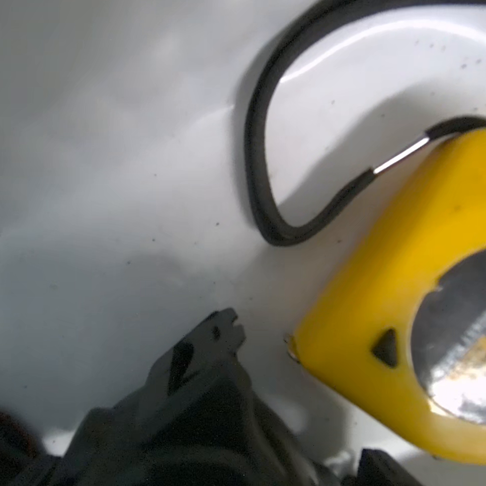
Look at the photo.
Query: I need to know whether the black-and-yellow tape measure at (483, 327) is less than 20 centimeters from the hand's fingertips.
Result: yep
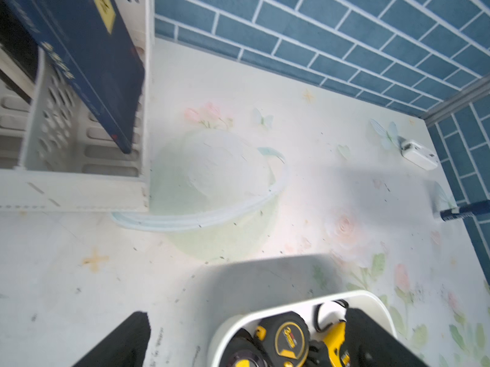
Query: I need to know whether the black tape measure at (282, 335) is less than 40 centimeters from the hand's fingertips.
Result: yep
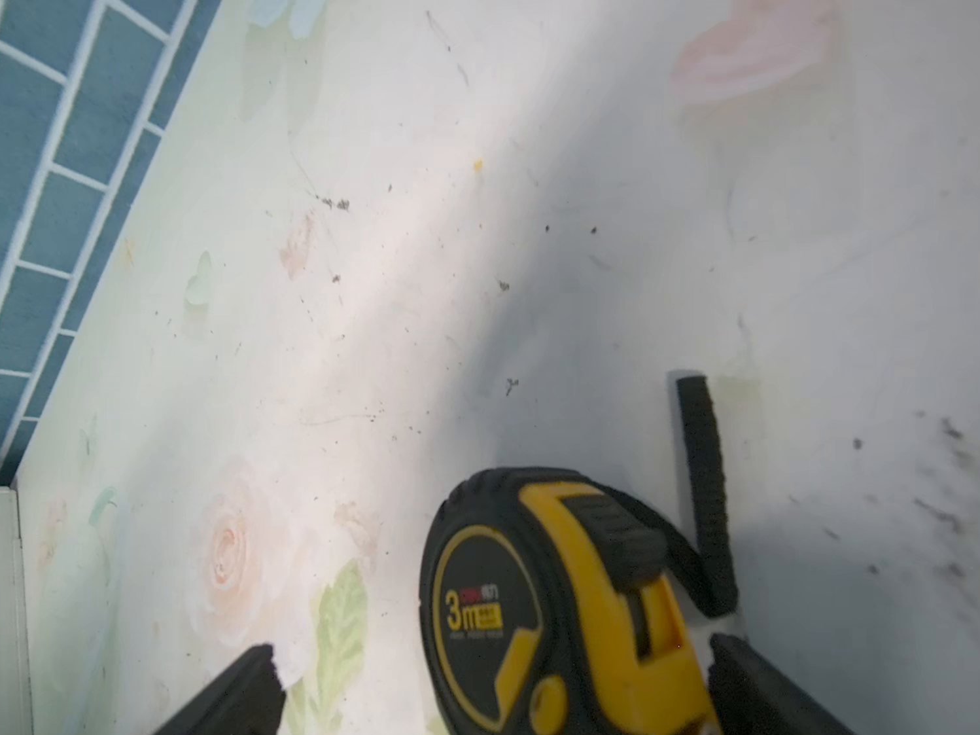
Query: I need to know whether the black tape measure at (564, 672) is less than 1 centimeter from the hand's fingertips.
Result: nope
